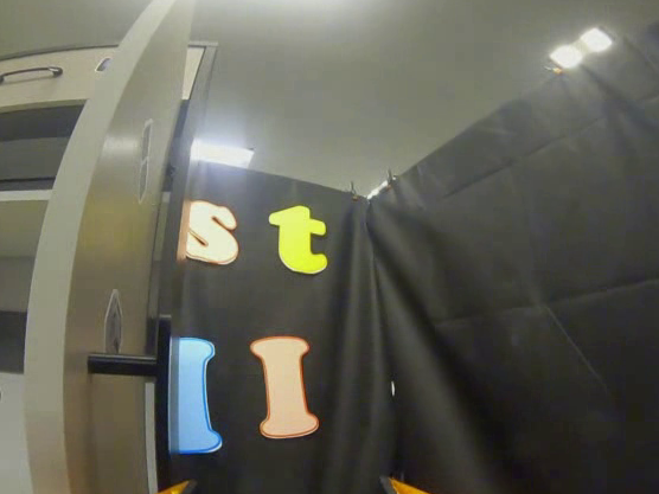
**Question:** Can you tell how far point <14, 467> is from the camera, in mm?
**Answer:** 379

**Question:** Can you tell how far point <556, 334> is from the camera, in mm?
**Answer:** 671

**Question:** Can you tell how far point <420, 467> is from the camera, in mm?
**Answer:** 854

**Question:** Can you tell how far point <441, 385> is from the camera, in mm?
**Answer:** 910

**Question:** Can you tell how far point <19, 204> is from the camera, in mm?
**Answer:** 372

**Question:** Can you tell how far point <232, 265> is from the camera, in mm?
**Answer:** 1055

